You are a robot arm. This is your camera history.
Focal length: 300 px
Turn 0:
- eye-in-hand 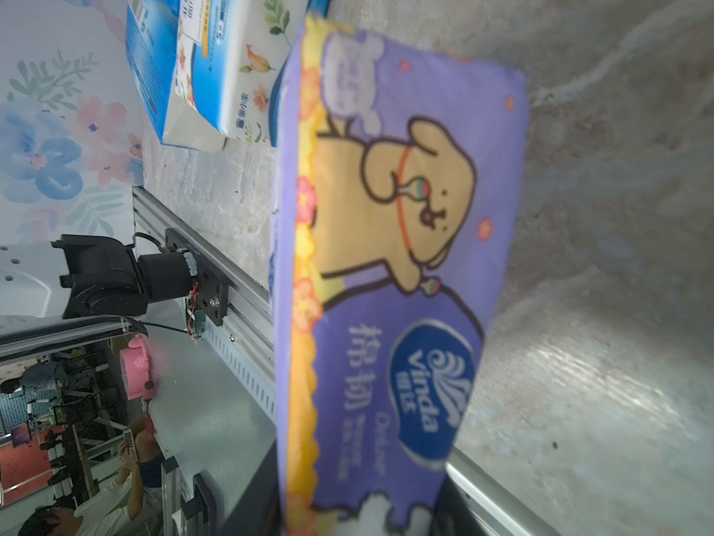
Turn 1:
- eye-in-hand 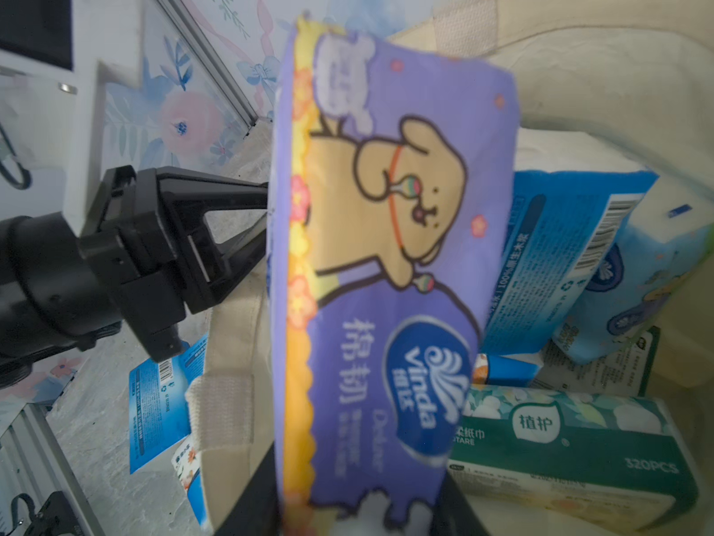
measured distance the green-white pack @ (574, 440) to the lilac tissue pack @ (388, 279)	0.210 m
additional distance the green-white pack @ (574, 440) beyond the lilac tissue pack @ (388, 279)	0.133 m
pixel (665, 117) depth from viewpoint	0.170 m
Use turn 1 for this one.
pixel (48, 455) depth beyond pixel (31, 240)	0.375 m
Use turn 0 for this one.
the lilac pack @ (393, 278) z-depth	0.052 m
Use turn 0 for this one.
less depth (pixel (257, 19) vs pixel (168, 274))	Pixel (257, 19)
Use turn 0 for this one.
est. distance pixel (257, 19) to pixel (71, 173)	0.576 m
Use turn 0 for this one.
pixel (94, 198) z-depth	0.585 m
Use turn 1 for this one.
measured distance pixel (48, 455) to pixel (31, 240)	0.617 m
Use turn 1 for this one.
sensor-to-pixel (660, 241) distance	0.161 m
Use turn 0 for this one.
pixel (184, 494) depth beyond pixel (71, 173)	0.089 m
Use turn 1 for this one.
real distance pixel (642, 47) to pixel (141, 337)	0.294 m
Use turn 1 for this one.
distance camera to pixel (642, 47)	0.163 m
